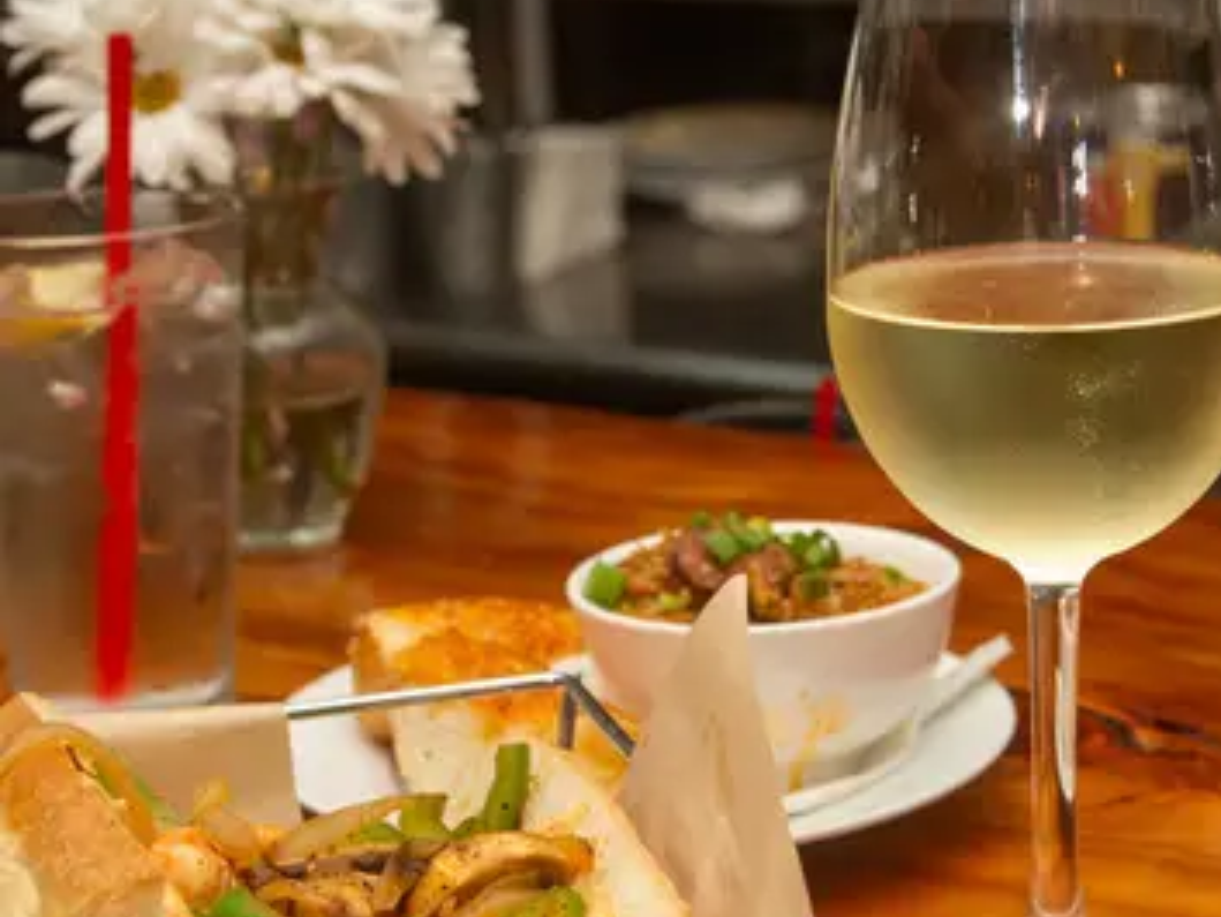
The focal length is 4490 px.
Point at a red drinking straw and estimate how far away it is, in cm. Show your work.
Pixel: (119, 399)
Edges: (112, 697), (126, 32)
Span in the image = √((126 - 112)² + (697 - 32)²) = 665 px
Physical span ≈ 15.6 cm
Distance from the camera = focal length × physical span / span in the image = 4490 × 15.6 / 665 = 105.3 cm
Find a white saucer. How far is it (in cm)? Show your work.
Pixel: (814, 814)
Edges: (295, 759), (987, 766)
Span in the image = √((987 - 295)² + (766 - 759)²) = 692 px
Physical span ≈ 14.6 cm
Distance from the camera = focal length × physical span / span in the image = 4490 × 14.6 / 692 = 94.7 cm
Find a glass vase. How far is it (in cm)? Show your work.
Pixel: (302, 344)
Edges: (292, 119), (309, 548)
Span in the image = √((309 - 292)² + (548 - 119)²) = 429 px
Physical span ≈ 11.8 cm
Distance from the camera = focal length × physical span / span in the image = 4490 × 11.8 / 429 = 123.5 cm
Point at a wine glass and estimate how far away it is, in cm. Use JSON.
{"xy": [1056, 347], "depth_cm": 80.6}
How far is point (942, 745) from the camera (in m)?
0.96
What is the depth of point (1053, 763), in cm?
83.2
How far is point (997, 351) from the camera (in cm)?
80.8
